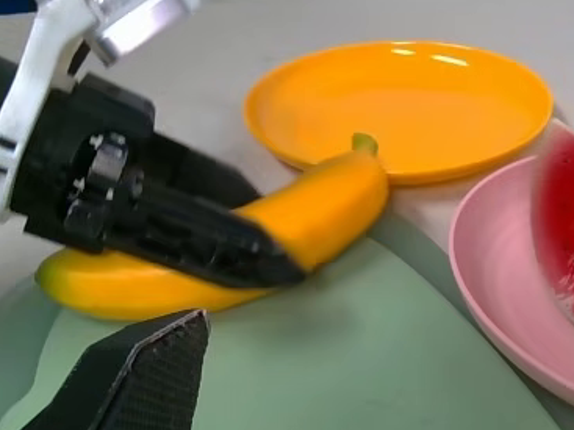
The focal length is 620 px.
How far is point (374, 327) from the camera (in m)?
0.256
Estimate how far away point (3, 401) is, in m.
0.236
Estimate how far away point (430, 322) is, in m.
0.257
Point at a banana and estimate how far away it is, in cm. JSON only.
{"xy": [315, 216], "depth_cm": 26.2}
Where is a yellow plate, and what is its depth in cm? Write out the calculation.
Pixel: (451, 111)
Opposite edges: (246, 113), (549, 113)
Size in pixels = 549 - 246 = 303 px
Physical size: about 19.0 cm
Distance = focal length * physical size / size in pixels = 620 * 19.0 / 303 = 38.9 cm
